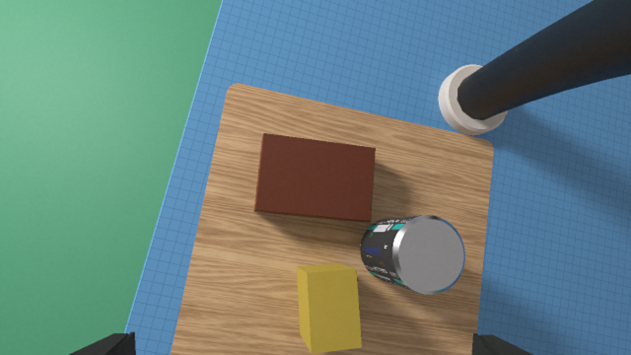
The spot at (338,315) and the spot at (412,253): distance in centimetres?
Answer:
9.4
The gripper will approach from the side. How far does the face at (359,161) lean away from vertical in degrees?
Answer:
90
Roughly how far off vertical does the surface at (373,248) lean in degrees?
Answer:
0
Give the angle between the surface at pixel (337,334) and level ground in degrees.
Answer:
0
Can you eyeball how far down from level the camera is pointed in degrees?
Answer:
77
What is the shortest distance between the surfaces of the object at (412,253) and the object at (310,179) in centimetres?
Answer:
1.0
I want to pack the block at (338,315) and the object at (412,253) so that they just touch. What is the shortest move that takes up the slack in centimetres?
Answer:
2.6
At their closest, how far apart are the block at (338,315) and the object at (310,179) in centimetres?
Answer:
5.0
